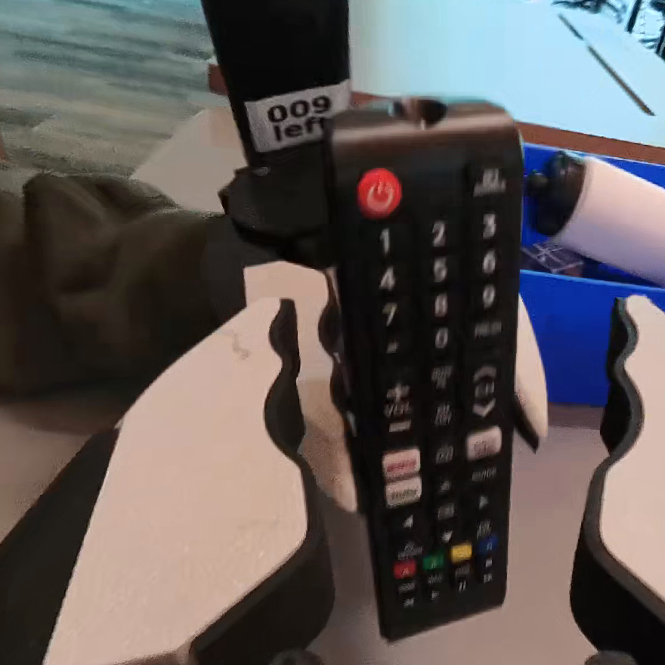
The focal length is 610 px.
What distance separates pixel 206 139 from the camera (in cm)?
67.7

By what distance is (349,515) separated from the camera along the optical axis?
12.11 inches

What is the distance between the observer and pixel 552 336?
13.31 inches

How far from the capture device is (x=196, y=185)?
58.5 centimetres

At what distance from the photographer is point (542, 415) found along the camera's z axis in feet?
0.537

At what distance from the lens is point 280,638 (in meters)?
0.073

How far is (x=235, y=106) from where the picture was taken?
22.8cm

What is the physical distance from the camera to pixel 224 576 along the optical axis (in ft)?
0.238
